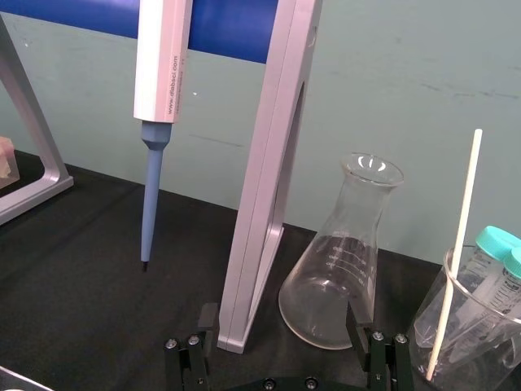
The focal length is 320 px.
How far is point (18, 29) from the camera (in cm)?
67.6
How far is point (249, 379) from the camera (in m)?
0.23
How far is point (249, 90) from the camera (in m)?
0.60
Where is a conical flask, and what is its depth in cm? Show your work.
Location: (334, 273)
Edge pixels: (308, 341), (393, 164)
Size in the image = √((393 − 308)² + (341 − 164)²) = 196 px
Real size ≈ 15.3 cm
Depth = focal length × real size / size in the image = 320 × 15.3 / 196 = 25.0 cm
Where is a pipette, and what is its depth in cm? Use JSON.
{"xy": [164, 30], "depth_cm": 17.2}
